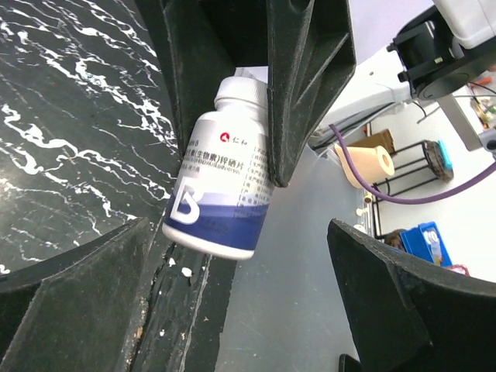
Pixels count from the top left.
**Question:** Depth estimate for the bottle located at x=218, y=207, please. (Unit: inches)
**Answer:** 5.4 inches

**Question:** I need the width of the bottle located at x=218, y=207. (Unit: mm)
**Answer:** 42 millimetres

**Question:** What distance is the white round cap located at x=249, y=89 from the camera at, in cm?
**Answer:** 14.8 centimetres

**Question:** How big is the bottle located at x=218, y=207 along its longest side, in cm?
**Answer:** 8.6 centimetres

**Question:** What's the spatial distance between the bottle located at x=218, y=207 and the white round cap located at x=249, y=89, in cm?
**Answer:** 5.9 centimetres

